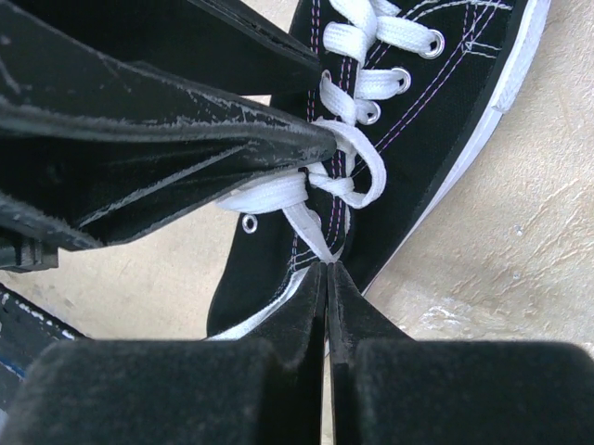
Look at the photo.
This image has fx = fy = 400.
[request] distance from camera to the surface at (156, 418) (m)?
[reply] 0.032
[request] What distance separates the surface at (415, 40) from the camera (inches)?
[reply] 5.3
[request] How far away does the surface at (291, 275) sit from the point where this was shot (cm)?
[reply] 17.4
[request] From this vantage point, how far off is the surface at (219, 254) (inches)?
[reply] 9.3
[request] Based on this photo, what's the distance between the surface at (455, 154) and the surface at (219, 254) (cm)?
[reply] 14.4
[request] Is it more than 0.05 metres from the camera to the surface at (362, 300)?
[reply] yes
